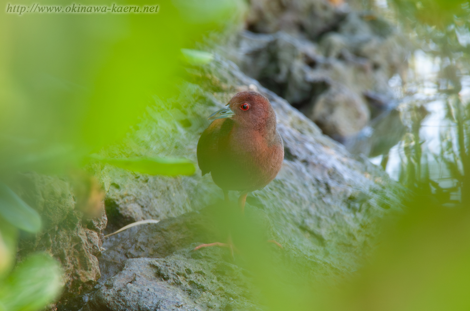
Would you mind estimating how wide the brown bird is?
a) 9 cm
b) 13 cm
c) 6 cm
a
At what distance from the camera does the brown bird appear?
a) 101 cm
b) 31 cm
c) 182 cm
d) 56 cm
d
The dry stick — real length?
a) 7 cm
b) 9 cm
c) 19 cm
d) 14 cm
a
